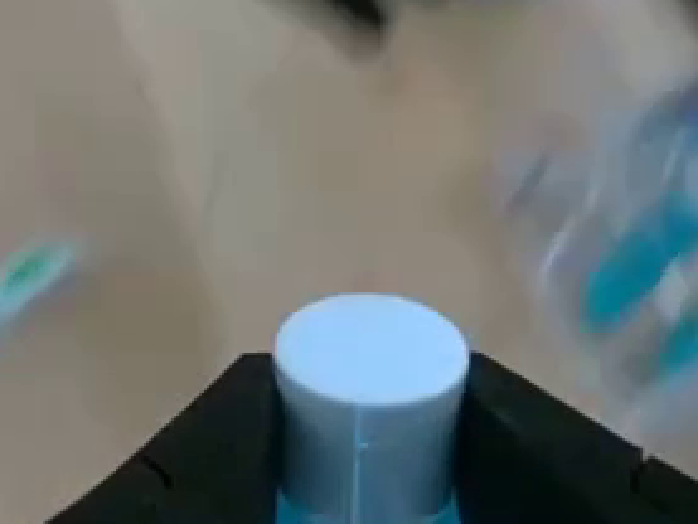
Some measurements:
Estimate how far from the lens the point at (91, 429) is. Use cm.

I'd estimate 26.3 cm.

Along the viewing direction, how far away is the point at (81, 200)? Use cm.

Close to 30.4 cm.

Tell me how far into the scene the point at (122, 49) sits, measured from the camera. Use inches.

Around 13.6 in.

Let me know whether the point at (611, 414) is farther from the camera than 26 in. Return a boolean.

false

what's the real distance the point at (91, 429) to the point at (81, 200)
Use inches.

That's roughly 3.5 in.

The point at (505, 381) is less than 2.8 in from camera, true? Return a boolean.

false

